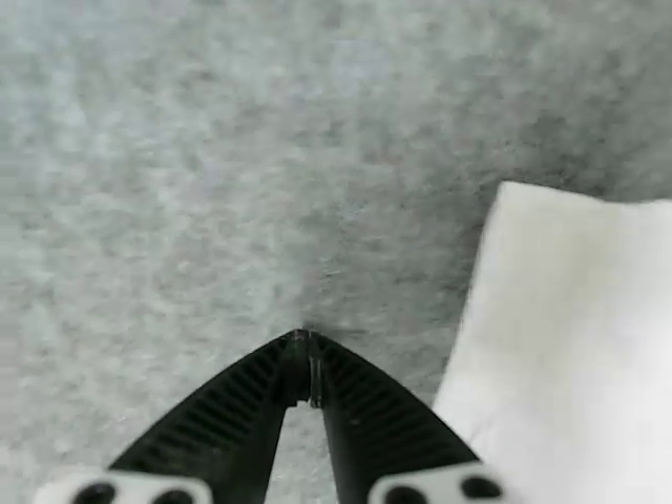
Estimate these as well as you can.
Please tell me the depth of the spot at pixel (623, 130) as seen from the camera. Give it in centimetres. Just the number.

9.4

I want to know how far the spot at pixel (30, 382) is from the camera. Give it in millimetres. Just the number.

143

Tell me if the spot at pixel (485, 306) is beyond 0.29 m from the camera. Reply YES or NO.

NO

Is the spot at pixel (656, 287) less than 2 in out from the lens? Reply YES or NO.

NO

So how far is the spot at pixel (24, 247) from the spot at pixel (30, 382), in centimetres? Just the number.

5.1

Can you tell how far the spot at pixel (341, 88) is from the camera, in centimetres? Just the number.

9.2

